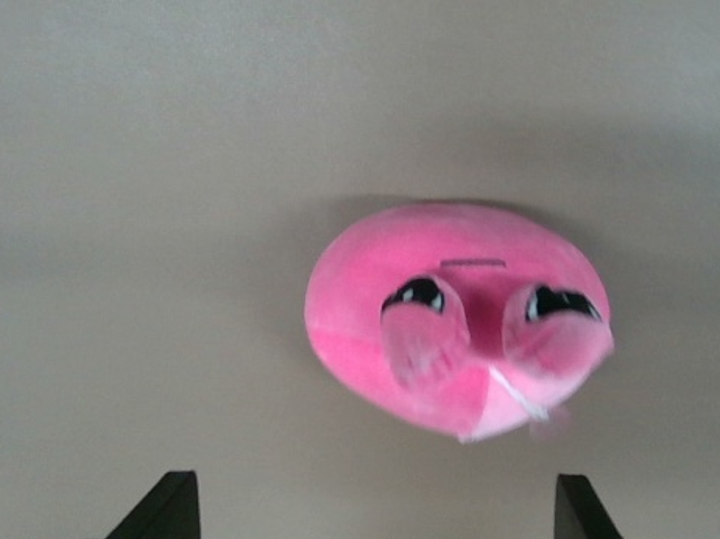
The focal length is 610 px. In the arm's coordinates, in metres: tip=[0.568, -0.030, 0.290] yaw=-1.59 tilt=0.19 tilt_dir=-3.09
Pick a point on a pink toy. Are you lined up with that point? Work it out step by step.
Pink toy: at (463, 317)
Where the gripper would land: (388, 347)
Gap right in the picture ≈ 0.036 m
Gap up in the picture ≈ 0.010 m
Picture right, in the arm's axes = (cos(yaw), sin(yaw)) = (cos(-1.59), sin(-1.59)) = (-0.019, -1.000)
Picture up, in the arm's axes = (-sin(yaw), cos(yaw)) = (1.000, -0.019)
Move = gap right × picture right + gap up × picture up = 0.036 × (-0.019, -1.000) + 0.010 × (1.000, -0.019) = (0.009, -0.036) m
Goal = tip + move = (0.568, -0.030) + (0.009, -0.036) = (0.577, -0.066) m
Distance to move = √(0.009² + (-0.036)²) = 0.037 m
Lined up (within 0.02 m)? 0.037 ≥ 0.02, so no
